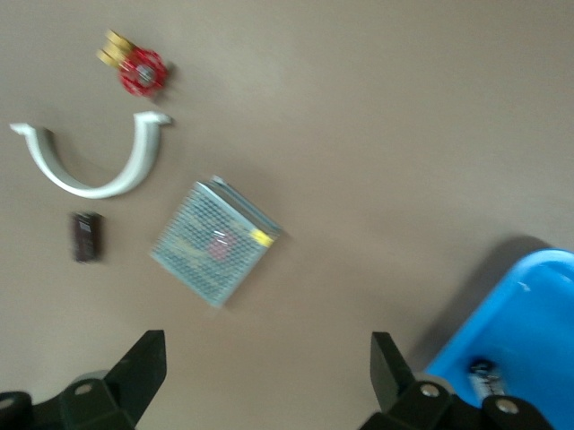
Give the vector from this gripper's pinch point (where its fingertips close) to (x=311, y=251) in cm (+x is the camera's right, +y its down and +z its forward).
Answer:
(3.6, -2.5, 23.9)

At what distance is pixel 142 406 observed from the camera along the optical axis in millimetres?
129

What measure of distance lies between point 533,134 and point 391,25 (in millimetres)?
176

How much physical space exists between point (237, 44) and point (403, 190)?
239mm

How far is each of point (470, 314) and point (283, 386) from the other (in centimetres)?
24.3

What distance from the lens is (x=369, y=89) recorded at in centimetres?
35.8

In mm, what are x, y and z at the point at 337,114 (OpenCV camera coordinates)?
(51, -111, 369)

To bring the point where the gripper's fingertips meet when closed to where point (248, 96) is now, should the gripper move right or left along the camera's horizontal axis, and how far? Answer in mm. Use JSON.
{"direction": "left", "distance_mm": 35}

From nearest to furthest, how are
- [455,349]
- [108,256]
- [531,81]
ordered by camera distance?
1. [531,81]
2. [455,349]
3. [108,256]

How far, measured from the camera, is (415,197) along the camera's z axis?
370 millimetres

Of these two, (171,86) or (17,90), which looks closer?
(171,86)

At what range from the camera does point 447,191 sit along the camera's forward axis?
36.2 cm

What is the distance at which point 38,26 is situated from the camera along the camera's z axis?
0.415m

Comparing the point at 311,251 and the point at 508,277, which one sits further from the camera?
the point at 311,251

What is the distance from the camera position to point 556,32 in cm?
31.8

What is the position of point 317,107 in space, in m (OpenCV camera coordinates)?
(0.030, -0.119, 0.372)

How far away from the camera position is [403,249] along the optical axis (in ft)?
1.256

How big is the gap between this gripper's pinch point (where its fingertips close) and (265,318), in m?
0.274

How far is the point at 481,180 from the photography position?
0.354 meters

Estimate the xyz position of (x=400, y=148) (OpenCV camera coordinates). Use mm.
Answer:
(116, -74, 363)

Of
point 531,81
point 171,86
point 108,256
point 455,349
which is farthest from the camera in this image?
point 108,256

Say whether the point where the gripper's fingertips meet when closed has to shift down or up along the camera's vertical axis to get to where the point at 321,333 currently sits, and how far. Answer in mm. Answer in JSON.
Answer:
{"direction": "down", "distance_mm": 77}

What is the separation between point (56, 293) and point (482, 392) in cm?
55.5

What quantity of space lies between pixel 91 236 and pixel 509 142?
19.36 inches

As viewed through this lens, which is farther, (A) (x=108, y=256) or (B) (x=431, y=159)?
(A) (x=108, y=256)

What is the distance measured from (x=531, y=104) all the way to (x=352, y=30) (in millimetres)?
189

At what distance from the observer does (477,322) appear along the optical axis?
1.155 ft
